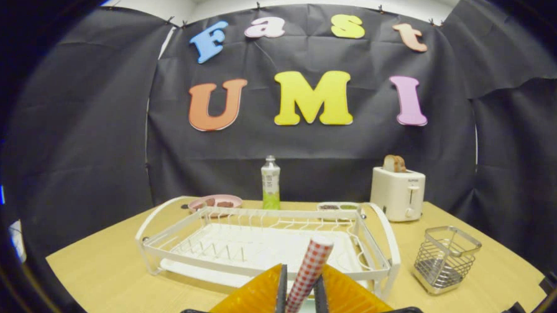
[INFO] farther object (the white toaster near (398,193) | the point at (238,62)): point at (238,62)
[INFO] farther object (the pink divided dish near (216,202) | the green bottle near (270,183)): pink divided dish
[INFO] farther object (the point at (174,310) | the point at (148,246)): point at (148,246)
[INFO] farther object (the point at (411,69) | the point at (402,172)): point at (411,69)
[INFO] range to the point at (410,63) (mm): 818
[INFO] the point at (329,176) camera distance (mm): 872
